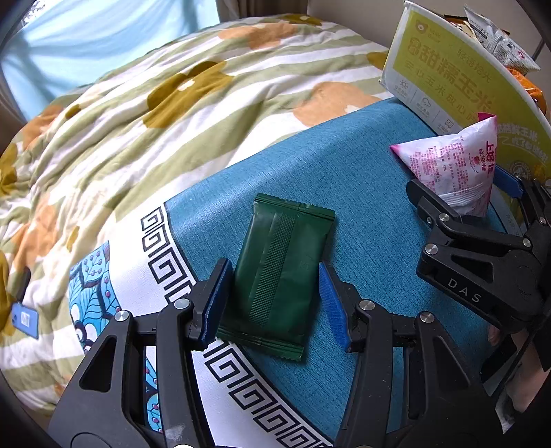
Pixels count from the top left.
Prompt: Given pixel (189, 307) and pixel (344, 79), return the one closer to the camera.
Response: Pixel (189, 307).

Prompt: I'd like the distance from the camera to pixel (235, 39).
Response: 50.3 cm.

Prompt: What is the distance between the camera and pixel (149, 174)?
Response: 34.1 cm.

